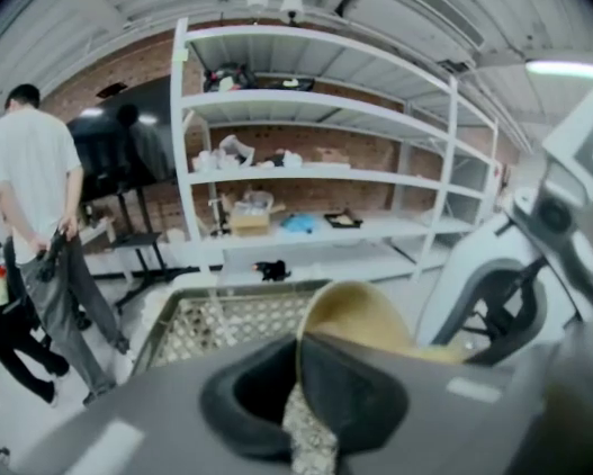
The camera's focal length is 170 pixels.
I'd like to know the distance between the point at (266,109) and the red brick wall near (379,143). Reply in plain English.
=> The red brick wall near (379,143) lies at a distance from the point at (266,109) of about 46.8 inches.
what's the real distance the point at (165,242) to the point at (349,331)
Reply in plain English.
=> The 3D distance between the point at (165,242) and the point at (349,331) comes to 75.2 inches.
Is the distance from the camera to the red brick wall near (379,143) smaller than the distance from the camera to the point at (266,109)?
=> no
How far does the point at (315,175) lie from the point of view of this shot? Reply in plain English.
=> The point at (315,175) sits 37.1 inches from the camera.
